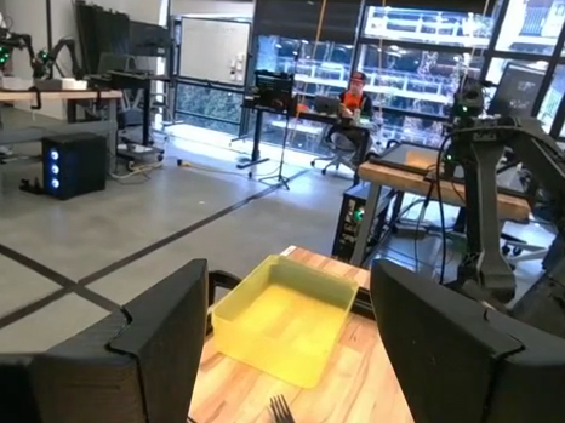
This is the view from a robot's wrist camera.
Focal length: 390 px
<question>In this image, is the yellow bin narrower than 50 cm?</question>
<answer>yes</answer>
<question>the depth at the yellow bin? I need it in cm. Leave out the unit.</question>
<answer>71.8</answer>
